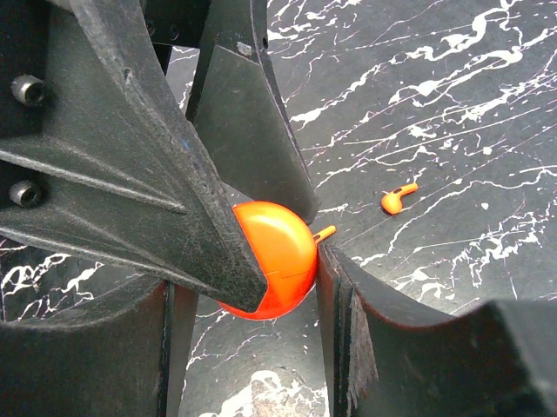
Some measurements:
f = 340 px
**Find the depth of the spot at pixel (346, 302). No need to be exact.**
10 cm

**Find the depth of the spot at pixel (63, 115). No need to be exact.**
9 cm

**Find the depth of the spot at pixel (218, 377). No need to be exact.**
25 cm

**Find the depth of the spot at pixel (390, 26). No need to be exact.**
35 cm

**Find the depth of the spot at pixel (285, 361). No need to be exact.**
25 cm

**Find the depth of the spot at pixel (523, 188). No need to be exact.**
25 cm

